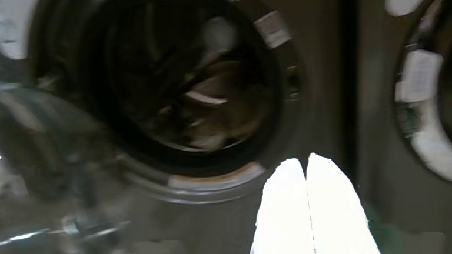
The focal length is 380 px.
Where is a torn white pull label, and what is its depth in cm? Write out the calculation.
Location: (422, 66)
Endpoints: (413, 101), (424, 50)
Span in pixels = √((424 − 413)² + (101 − 50)²) = 52 px
Real span ≈ 9.7 cm
Distance from the camera = focal length × real span ÷ span in pixels = 380 × 9.7 ÷ 52 = 70.9 cm
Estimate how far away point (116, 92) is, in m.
0.784
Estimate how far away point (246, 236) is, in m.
1.069
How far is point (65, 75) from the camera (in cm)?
74.9
